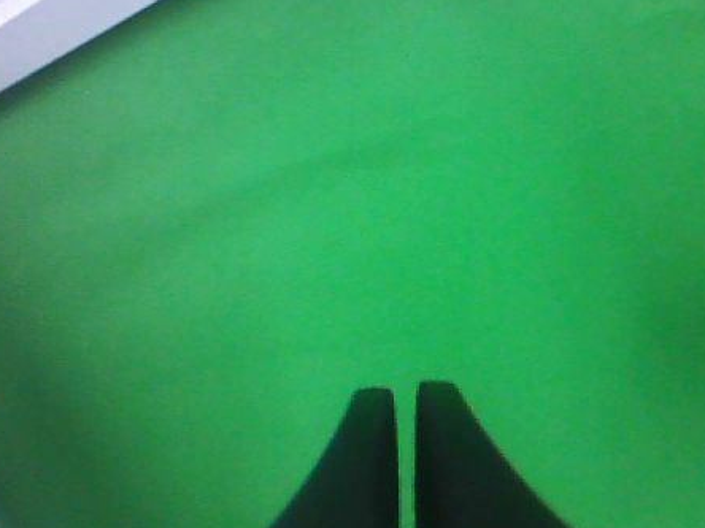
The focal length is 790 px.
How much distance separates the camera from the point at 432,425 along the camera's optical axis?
104 millimetres

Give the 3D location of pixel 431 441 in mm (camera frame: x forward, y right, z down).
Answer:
(100, 10, 22)

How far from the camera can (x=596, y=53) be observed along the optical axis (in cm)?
19.1

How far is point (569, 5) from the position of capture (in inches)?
7.67

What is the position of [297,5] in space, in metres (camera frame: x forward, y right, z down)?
(0.237, -0.016, -0.078)

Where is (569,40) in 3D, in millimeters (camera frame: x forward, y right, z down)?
(194, 54, -56)

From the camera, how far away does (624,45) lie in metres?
0.187

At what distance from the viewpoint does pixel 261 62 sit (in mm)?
242

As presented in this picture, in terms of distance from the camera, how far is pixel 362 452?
0.096m

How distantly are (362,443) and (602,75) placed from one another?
12.8cm

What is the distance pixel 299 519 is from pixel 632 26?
0.496 ft

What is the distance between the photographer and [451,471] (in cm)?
9.2

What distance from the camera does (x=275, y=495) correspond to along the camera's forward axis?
232 millimetres

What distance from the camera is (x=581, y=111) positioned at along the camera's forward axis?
192 mm
